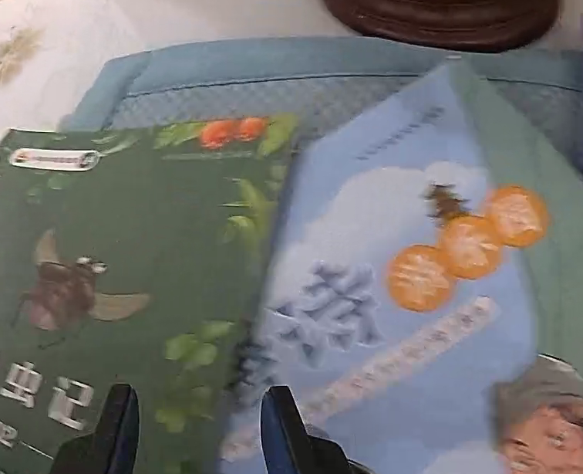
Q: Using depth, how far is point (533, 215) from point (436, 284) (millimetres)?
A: My estimate is 41 mm.
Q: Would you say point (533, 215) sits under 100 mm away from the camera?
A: Nope.
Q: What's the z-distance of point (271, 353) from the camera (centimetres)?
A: About 14.7 cm.
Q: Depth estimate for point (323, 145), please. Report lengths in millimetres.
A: 178 mm.
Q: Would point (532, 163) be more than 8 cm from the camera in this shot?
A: Yep.
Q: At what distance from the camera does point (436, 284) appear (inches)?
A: 5.6 in, roughly.
